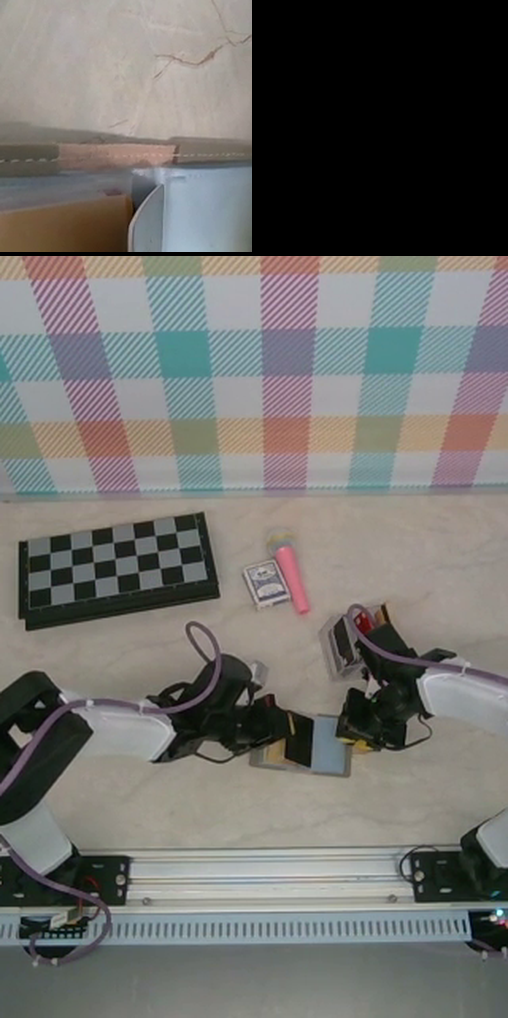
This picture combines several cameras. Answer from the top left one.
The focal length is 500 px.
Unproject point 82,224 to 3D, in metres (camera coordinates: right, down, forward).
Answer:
(-0.010, 0.021, 0.107)

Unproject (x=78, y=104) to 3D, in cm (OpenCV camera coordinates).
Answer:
(-1.0, -0.4, 10.8)

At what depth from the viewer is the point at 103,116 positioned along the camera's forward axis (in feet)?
0.371

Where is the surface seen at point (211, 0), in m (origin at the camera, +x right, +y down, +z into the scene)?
(0.023, -0.033, 0.141)

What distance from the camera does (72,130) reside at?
0.107 m

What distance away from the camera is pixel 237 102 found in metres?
0.155

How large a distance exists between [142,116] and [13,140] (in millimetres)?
37

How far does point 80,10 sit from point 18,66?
0.020m

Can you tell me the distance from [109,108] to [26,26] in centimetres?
2.7

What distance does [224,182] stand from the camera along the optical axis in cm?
14.8

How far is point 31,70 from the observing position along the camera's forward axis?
0.098 meters

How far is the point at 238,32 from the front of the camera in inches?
5.99

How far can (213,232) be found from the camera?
0.476ft

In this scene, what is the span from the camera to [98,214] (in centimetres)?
11.1

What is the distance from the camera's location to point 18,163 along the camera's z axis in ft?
0.313
